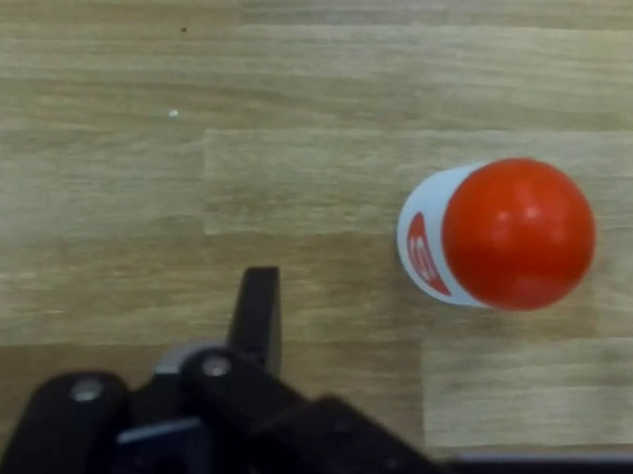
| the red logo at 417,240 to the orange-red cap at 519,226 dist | 0.038m |
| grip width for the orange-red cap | 0.027m |
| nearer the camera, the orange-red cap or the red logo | the orange-red cap |
